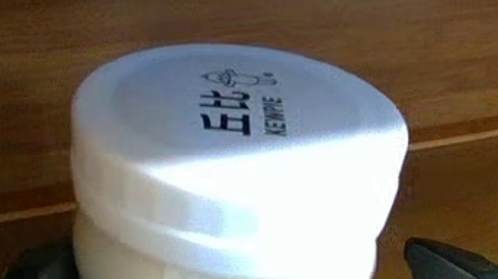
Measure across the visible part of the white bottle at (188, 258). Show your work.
Actual span ≈ 4.7 cm
Edge pixels: (76, 255), (373, 264)
Span in the image = √((373 − 76)² + (264 − 255)²) = 297 px
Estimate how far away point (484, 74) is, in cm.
29.1
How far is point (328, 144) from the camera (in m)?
0.083
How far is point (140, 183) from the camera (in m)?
0.077
